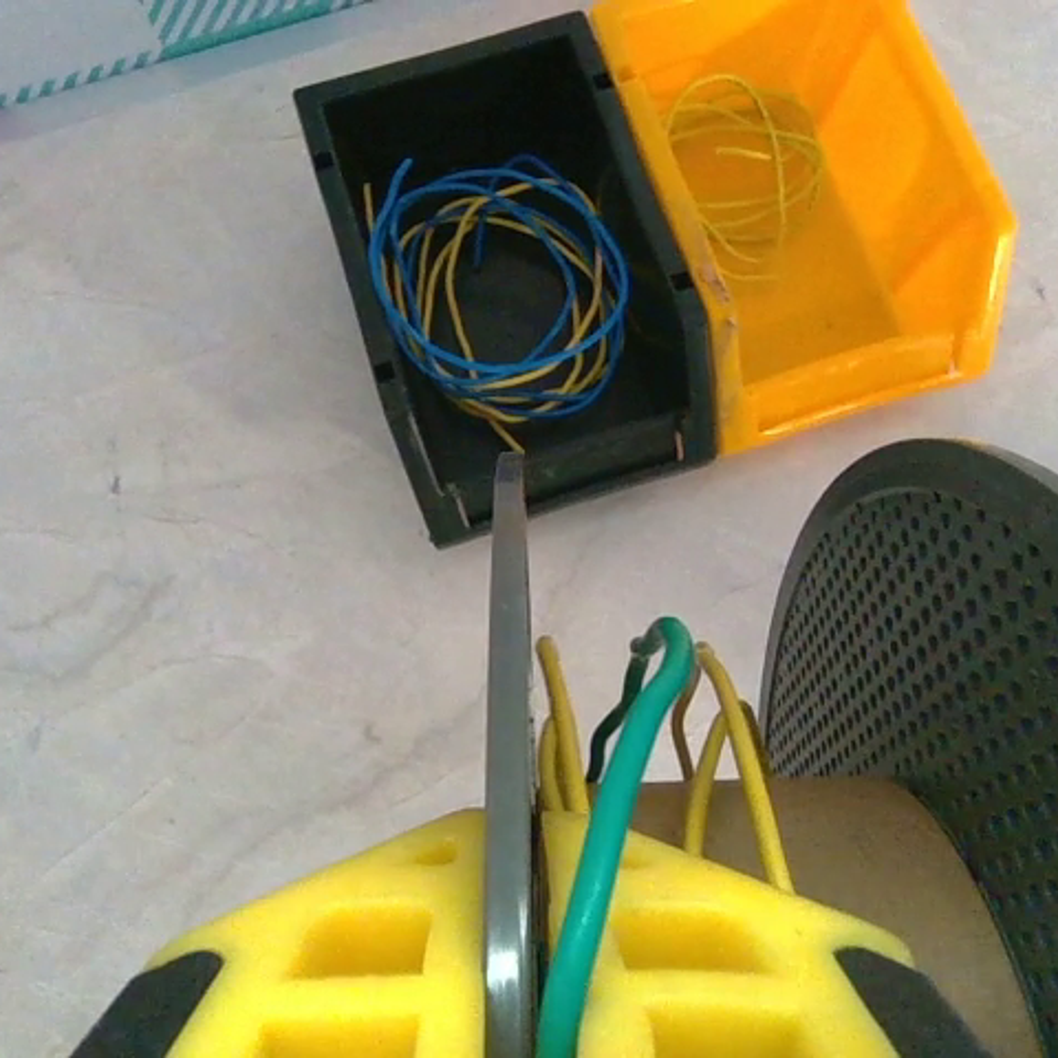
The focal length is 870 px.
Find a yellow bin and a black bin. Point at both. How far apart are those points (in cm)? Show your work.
Yellow bin: pixel (871, 307), depth ~ 39.4 cm
Black bin: pixel (527, 89), depth ~ 35.3 cm
Difference in the image plane ~ 17.6 cm
Depth difference = 39.4 - 35.3 = 4.1 cm
Distance = sqrt(difference in the image plane**2 + depth difference**2) = sqrt(17.6**2 + 4.1**2) = 18.1 cm
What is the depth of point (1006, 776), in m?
0.113
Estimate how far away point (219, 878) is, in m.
0.346
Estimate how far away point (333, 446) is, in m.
0.384
